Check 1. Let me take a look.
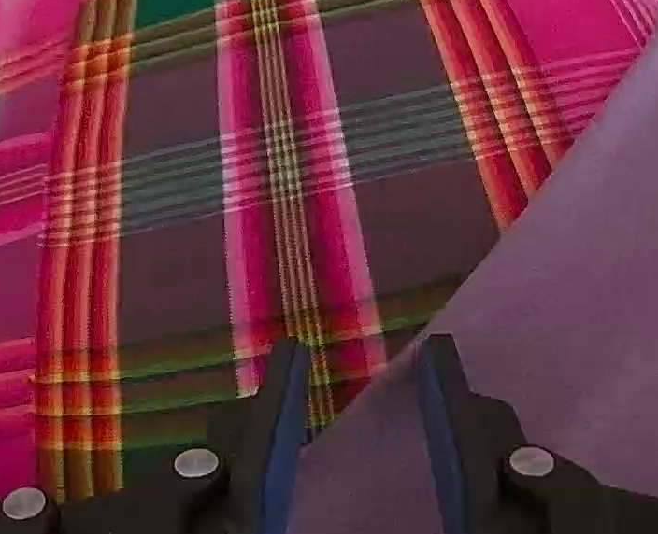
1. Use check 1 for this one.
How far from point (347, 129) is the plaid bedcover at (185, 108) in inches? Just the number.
2.3
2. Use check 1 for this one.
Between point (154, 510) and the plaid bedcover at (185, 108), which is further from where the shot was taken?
plaid bedcover at (185, 108)
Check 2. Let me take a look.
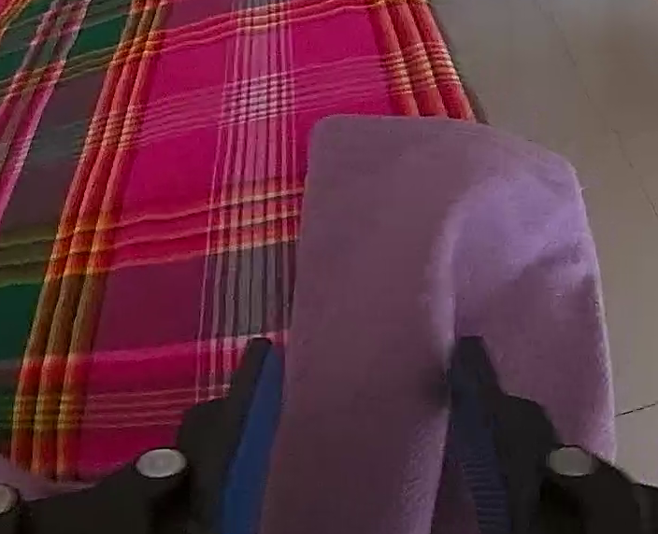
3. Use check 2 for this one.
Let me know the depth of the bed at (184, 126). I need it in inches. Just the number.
9.7
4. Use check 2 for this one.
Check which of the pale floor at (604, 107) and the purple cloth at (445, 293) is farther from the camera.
pale floor
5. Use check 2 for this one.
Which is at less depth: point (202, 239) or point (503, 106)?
point (202, 239)
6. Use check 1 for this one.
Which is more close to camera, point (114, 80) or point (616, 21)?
point (616, 21)
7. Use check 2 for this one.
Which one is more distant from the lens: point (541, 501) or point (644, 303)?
point (644, 303)
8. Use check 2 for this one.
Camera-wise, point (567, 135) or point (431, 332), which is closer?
point (431, 332)
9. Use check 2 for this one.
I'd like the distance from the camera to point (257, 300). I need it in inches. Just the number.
7.4
